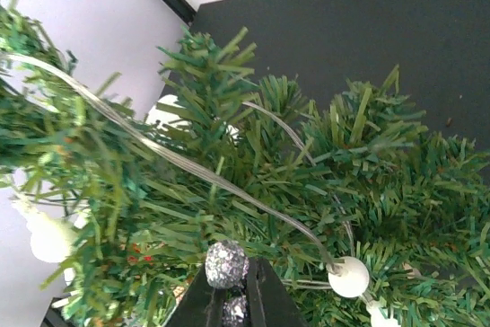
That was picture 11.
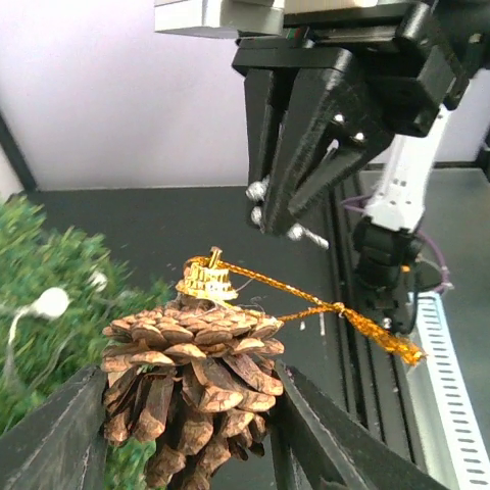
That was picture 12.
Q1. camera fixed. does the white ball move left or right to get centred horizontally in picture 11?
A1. left

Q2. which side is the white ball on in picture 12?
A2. left

